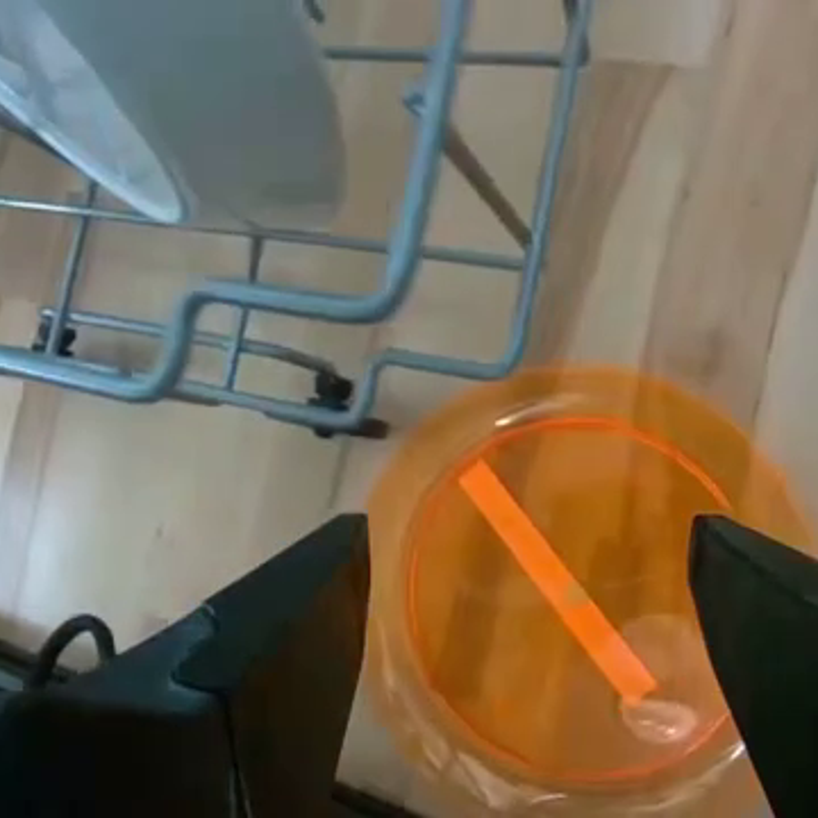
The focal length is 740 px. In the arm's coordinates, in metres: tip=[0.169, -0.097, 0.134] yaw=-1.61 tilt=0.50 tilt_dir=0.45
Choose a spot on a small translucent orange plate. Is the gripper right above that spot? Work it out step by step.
Small translucent orange plate: at (578, 576)
Going straight down, the gripper lands at: (604, 509)
Gap right in the image: about -0.009 m
Gap up in the image: about -0.023 m
Image right, in the arm's axes = (cos(yaw), sin(yaw)) = (cos(-1.61), sin(-1.61)) = (-0.039, -0.999)
Image up, in the arm's axes = (-sin(yaw), cos(yaw)) = (0.999, -0.039)
Move = gap right * image right + gap up * image up = -0.009 * (-0.039, -0.999) + (-0.023) * (0.999, -0.039) = (-0.023, 0.010) m
Goal = tip + move = (0.169, -0.097) + (-0.023, 0.010) = (0.146, -0.087) m
Length of the move = sqrt((-0.023)^2 + 0.010^2) = 0.025 m
Lined up (within 0.02 m)? 0.025 >= 0.02, so no
